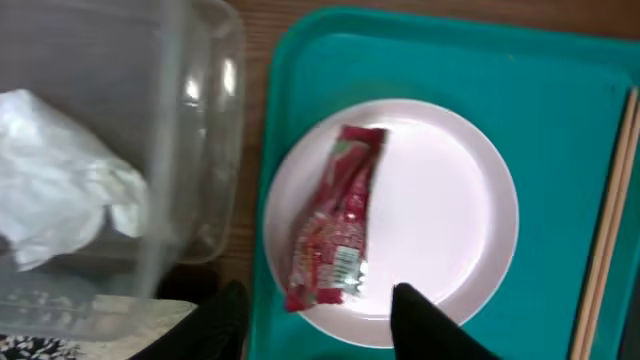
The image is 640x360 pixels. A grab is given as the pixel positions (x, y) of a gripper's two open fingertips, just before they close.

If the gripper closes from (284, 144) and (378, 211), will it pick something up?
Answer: Yes

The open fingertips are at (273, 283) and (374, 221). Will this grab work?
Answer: Yes

